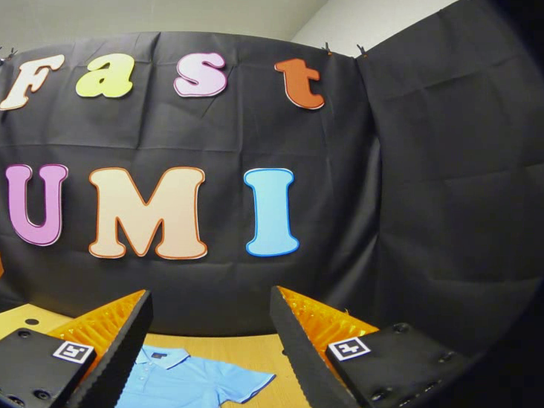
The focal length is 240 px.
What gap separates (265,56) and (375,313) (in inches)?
52.97

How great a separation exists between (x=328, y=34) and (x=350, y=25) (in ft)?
1.04

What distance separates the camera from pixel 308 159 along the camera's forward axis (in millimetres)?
849

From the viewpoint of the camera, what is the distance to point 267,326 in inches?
28.99

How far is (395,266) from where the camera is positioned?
0.83 metres

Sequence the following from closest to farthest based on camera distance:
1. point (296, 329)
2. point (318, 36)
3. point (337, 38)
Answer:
point (296, 329)
point (337, 38)
point (318, 36)

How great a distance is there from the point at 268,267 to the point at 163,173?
1.539 ft

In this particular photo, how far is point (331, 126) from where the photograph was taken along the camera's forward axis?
36.16 inches

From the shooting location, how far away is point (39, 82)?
42.6 centimetres

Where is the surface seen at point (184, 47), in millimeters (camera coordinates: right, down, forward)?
(-316, -733, 726)

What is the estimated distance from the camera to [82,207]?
52.2 cm

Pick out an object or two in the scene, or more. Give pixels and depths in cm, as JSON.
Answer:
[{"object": "table", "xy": [257, 357], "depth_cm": 57.1}]

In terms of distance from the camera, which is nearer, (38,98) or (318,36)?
(38,98)

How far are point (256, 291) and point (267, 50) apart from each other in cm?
112.3

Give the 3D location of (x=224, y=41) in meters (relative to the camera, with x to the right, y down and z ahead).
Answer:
(-0.161, -0.812, 0.804)

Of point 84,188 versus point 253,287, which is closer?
point 84,188

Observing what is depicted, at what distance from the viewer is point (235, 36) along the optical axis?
0.83 meters

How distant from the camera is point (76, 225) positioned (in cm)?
51.4
